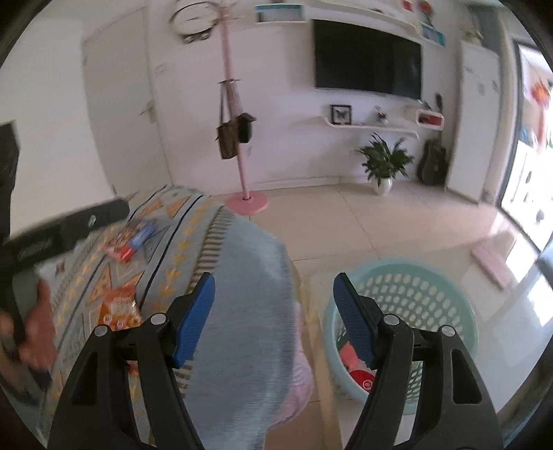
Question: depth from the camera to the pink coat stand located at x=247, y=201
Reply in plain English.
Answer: Around 1.74 metres.

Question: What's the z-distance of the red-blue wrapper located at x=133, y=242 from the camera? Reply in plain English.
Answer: It's about 0.28 metres away.

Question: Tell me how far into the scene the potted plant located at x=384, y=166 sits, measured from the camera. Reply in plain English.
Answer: About 1.51 metres from the camera.

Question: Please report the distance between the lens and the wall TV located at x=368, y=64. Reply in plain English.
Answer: The depth is 1.22 metres.

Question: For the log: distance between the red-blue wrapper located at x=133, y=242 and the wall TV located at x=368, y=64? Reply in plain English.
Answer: Just about 1.88 metres.

